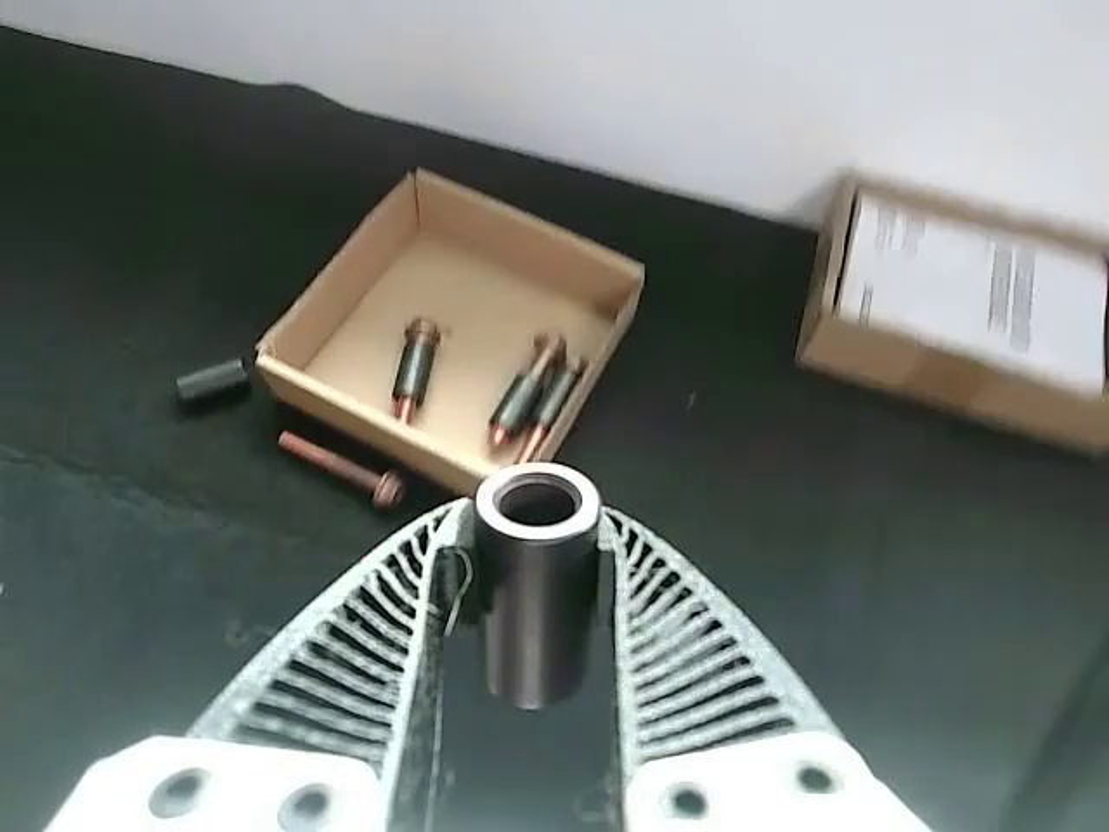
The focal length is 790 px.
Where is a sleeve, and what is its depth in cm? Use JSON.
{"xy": [539, 607], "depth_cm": 12.4}
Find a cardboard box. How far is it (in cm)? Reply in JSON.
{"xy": [477, 304], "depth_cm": 48.5}
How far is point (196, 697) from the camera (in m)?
0.37
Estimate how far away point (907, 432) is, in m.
0.46
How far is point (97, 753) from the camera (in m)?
0.35
